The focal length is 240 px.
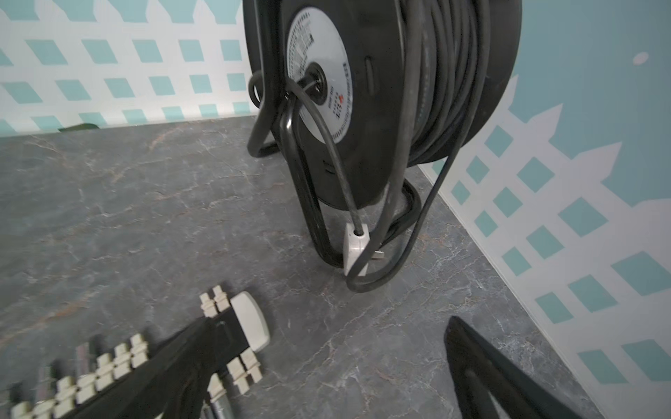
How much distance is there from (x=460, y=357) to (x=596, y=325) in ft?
1.159

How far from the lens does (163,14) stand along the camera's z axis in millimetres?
342

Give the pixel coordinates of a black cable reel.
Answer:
(363, 91)

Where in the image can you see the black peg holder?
[232, 337]

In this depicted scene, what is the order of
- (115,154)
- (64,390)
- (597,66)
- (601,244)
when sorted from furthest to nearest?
(115,154) → (601,244) → (597,66) → (64,390)

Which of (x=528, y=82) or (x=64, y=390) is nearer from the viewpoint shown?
(x=64, y=390)

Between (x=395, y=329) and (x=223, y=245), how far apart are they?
218 mm

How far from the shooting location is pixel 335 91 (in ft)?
0.536

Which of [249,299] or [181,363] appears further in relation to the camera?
[249,299]

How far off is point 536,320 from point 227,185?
0.466 meters

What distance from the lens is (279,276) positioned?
27.2cm

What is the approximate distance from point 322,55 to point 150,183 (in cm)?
29.8

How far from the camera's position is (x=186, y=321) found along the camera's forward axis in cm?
23.3

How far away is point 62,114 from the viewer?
36.6 cm

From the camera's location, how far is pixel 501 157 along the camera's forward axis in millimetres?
337

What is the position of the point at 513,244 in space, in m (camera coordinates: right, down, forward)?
(0.268, 0.056, 0.342)

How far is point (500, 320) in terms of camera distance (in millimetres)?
299

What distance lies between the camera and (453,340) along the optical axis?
0.090 m

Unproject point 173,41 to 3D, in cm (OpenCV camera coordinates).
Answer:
(-24.5, -23.8, 36.8)
